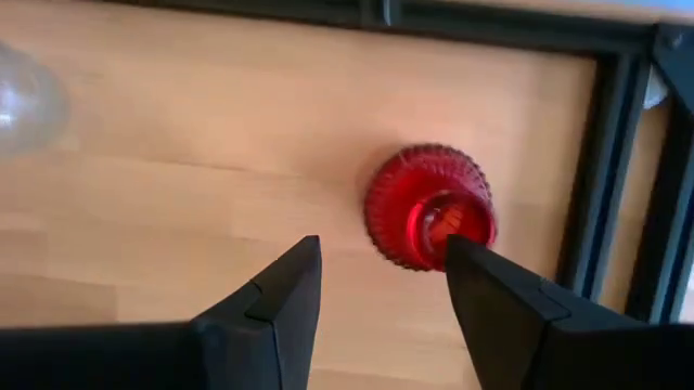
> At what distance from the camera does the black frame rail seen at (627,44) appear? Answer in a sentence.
It's roughly 0.221 m from the lens.
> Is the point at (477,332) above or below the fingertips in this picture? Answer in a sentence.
The point at (477,332) appears below the fingertips in the picture.
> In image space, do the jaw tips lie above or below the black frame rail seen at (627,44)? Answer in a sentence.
The jaw tips appear below the black frame rail seen at (627,44) in the photo.
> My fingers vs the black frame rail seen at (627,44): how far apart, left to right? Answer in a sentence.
It's 0.168 m to the right.
